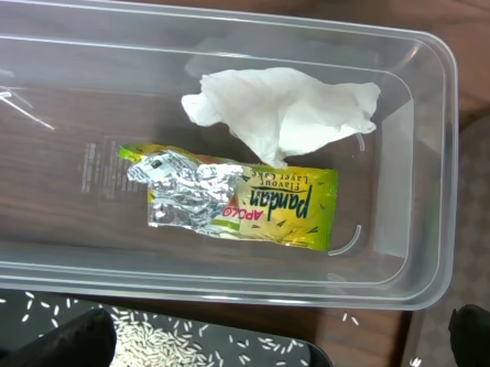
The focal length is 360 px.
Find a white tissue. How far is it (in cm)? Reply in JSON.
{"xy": [289, 114], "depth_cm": 20.7}
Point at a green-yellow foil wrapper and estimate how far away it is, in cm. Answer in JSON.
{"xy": [279, 209], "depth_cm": 24.1}
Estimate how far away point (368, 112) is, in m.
0.209
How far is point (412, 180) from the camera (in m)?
0.188
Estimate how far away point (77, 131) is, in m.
0.258
